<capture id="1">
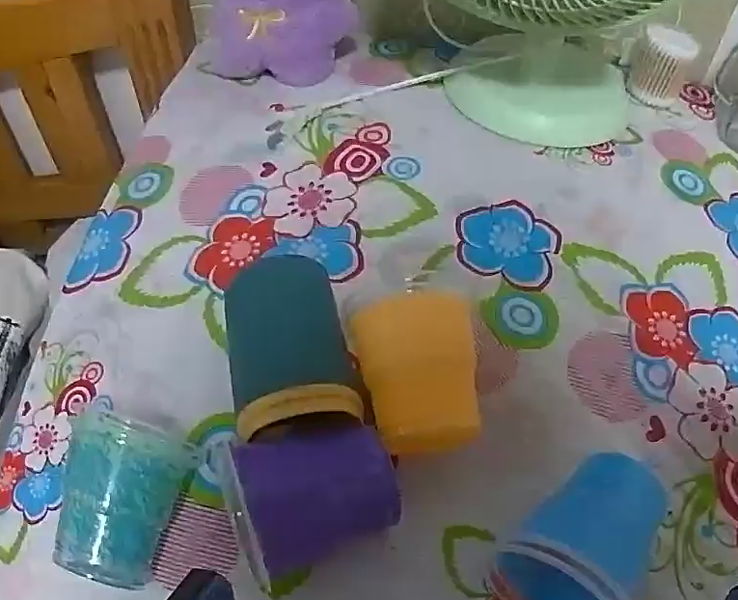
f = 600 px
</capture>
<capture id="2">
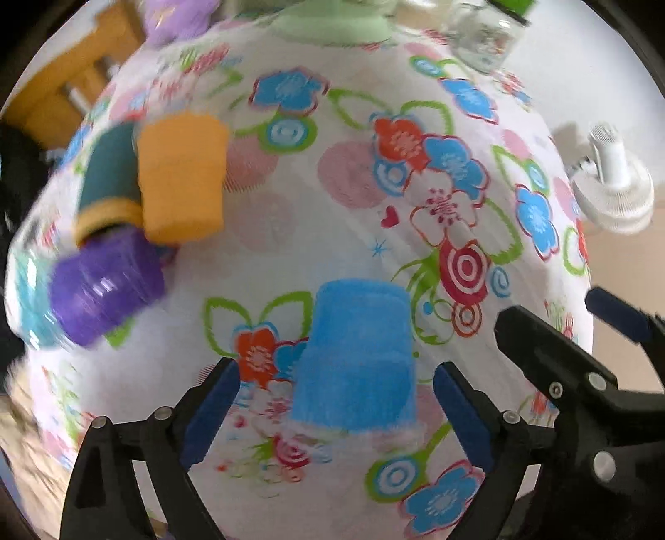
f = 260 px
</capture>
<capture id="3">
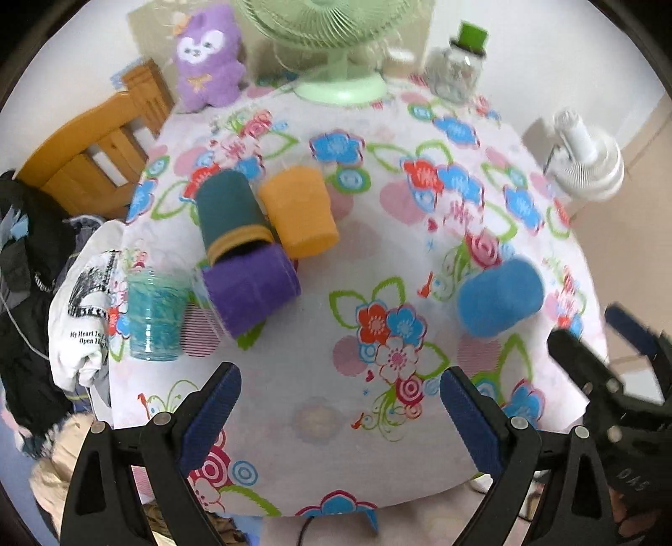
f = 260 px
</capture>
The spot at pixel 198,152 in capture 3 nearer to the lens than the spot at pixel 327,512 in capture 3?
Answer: no
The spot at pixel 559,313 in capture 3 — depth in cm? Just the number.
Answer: 25.2
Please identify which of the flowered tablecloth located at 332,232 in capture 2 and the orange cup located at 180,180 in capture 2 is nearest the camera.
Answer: orange cup
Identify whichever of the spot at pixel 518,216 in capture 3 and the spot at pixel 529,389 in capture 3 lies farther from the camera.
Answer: spot at pixel 518,216 in capture 3
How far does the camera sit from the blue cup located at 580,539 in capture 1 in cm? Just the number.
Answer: 22.5
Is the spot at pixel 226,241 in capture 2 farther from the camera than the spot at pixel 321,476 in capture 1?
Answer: no
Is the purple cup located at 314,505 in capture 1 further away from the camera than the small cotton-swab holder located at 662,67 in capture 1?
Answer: no
